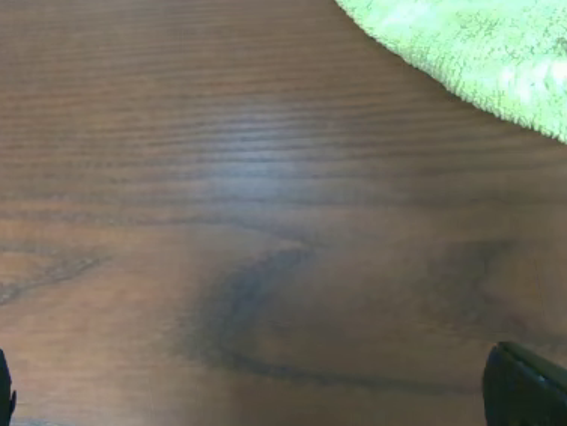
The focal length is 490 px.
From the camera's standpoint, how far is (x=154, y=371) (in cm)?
17.1

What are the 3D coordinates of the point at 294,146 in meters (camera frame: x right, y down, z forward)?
(0.004, -0.028, 0.210)

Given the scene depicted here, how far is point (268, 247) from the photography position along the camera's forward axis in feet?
0.628

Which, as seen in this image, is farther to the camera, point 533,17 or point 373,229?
point 533,17

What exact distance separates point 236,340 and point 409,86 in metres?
0.135

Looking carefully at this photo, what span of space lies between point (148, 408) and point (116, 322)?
3.3 cm

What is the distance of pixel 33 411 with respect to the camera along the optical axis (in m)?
0.164

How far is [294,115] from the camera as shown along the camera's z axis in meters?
0.217

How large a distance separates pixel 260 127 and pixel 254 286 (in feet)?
0.235

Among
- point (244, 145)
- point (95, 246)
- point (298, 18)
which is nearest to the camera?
point (95, 246)

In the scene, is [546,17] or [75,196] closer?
[75,196]

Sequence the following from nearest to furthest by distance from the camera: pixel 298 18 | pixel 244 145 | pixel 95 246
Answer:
pixel 95 246 → pixel 244 145 → pixel 298 18

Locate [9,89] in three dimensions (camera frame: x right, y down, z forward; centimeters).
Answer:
(-13.1, -5.9, 22.0)

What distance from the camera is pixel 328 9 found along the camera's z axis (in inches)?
9.58

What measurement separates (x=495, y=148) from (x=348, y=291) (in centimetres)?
9.0

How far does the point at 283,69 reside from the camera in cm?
22.7

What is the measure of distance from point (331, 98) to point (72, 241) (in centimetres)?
12.7

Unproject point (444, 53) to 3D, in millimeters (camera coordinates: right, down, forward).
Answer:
(70, -70, 219)

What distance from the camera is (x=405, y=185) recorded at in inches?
8.02

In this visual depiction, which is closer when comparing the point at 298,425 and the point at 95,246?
the point at 298,425

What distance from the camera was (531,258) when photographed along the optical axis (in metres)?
0.192

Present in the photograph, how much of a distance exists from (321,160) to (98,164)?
3.76 inches

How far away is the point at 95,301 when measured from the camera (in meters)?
0.180
